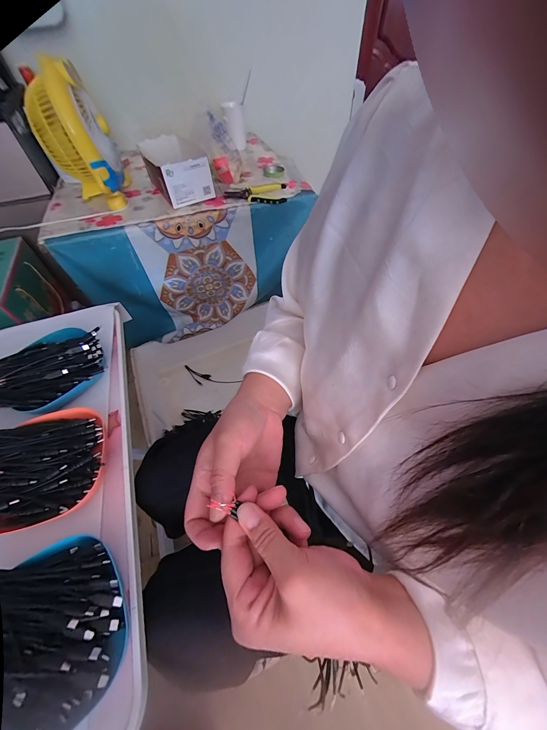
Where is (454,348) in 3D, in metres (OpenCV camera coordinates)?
(0.115, -0.010, 0.176)

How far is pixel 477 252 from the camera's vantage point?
0.514 ft

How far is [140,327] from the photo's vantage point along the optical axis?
3.081 ft

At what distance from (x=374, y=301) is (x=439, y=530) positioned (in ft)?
0.51

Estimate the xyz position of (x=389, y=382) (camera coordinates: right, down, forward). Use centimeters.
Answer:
(8.9, 1.4, 21.2)

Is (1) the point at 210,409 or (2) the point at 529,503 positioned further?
(1) the point at 210,409

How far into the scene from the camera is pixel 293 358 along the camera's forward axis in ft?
1.10

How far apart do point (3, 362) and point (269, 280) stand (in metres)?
0.73

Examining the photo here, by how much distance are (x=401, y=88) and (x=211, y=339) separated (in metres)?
0.94

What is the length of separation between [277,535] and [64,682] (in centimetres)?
22.7

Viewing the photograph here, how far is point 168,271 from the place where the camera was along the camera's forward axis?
31.86 inches

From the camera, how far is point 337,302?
25.4 centimetres

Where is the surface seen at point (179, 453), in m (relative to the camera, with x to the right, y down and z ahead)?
(-0.147, 0.140, 0.434)

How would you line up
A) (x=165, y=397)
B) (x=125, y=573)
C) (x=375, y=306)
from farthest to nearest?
1. (x=165, y=397)
2. (x=125, y=573)
3. (x=375, y=306)

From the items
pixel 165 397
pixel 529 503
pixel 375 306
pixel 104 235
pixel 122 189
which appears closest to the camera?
pixel 529 503

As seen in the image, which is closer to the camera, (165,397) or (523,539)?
(523,539)

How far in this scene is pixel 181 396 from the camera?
0.98 m

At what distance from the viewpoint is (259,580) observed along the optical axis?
0.602 ft

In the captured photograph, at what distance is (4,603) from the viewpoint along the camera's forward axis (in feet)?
0.81

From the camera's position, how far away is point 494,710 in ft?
0.55

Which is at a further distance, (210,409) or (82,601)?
(210,409)

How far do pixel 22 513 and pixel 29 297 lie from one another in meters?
0.66

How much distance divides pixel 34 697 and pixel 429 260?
43.8cm
